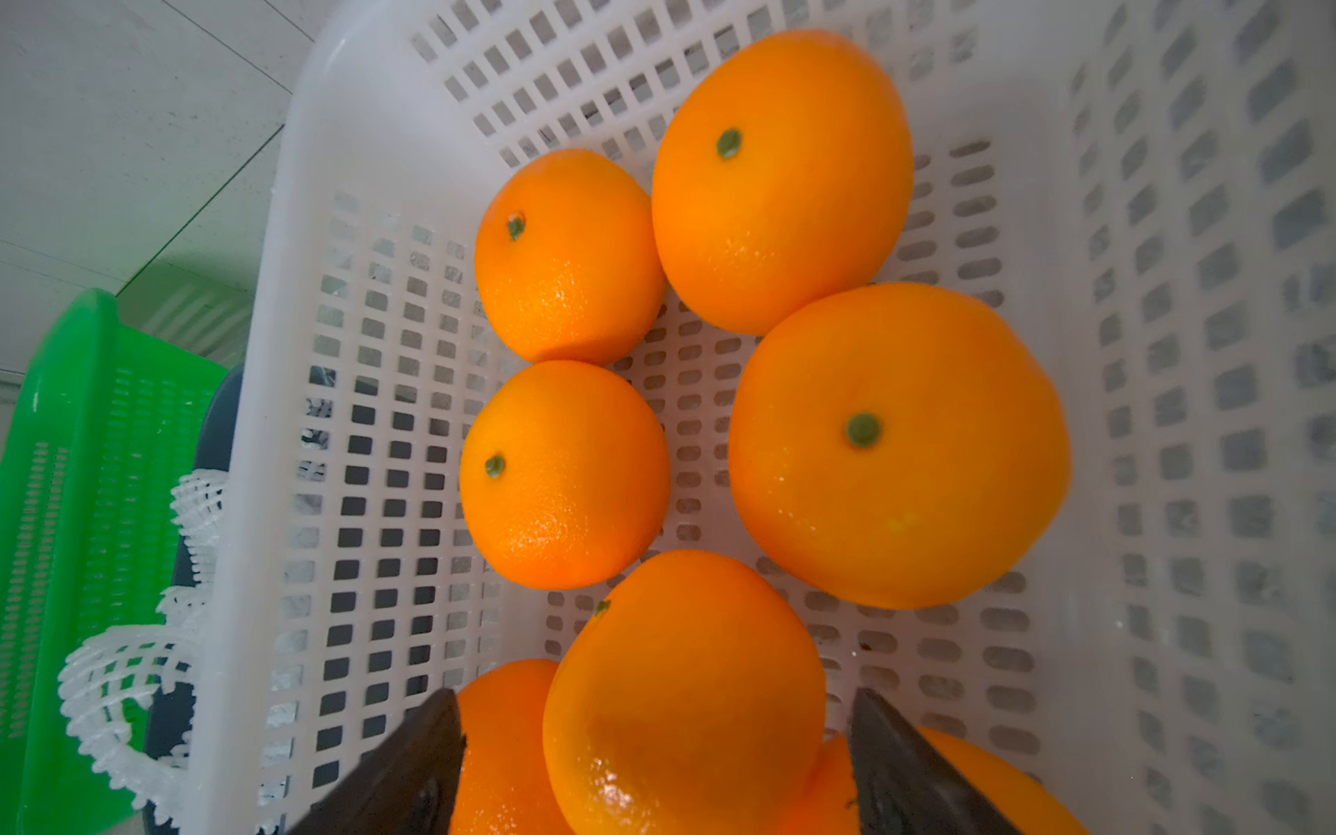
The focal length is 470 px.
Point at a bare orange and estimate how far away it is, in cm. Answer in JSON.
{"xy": [684, 717], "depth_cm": 9.7}
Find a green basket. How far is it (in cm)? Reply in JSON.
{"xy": [113, 398], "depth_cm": 33.3}
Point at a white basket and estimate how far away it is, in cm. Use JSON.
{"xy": [1124, 134], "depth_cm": 10.2}
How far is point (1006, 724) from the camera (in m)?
0.12
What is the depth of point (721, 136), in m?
0.12
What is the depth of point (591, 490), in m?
0.14
